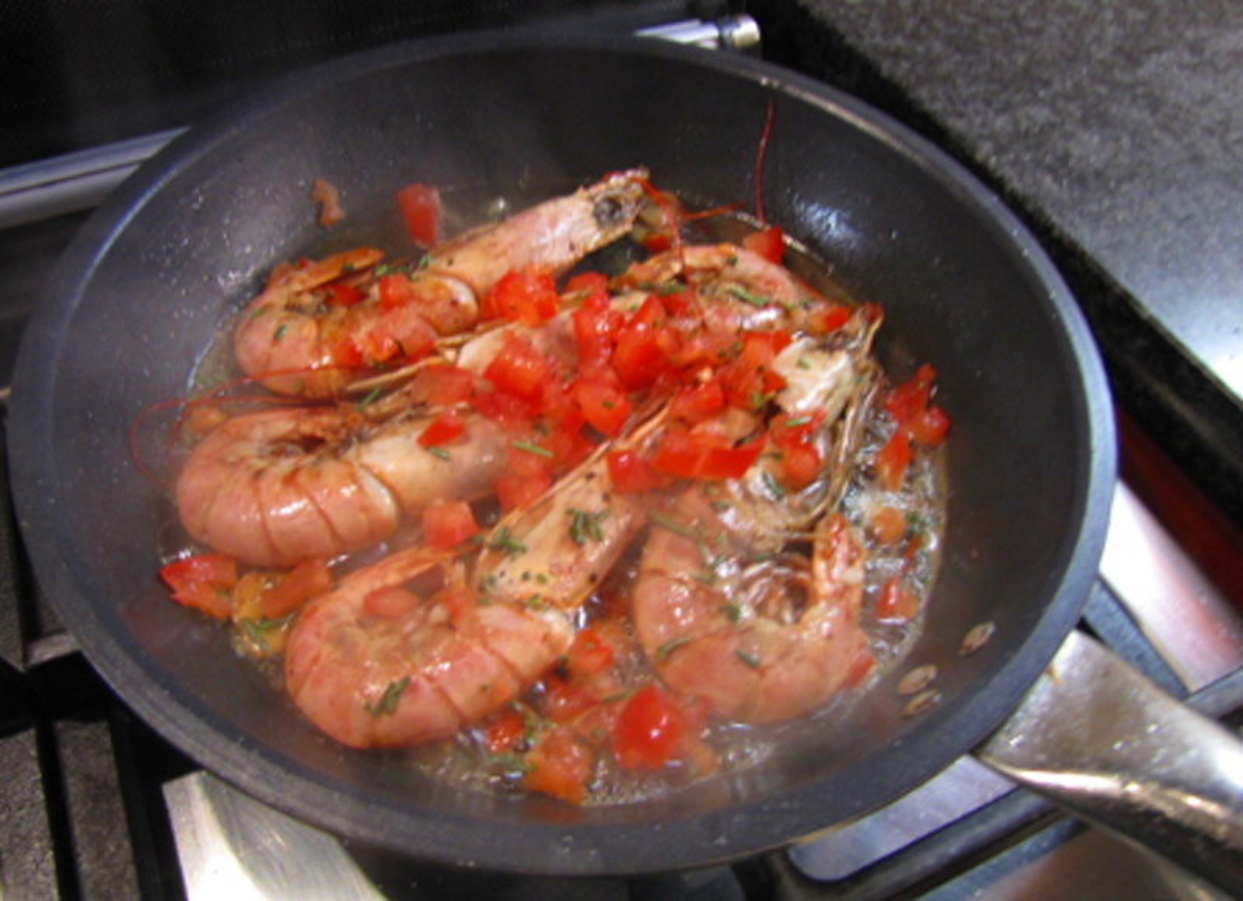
Straight-line distance, the diced tomato at (x=647, y=729) to the prawn at (x=417, y=300): 135mm.
The depth of point (x=519, y=483) is 325mm.
The prawn at (x=417, y=300) is at a depth of 355mm.
The diced tomato at (x=647, y=729) has a depth from the camera of 289mm.
Measured from the camera, point (x=118, y=421) is 321mm away.
In camera coordinates, point (x=804, y=549) has a depth of 326mm.
Looking through the camera, point (x=591, y=687) is about 301mm away.
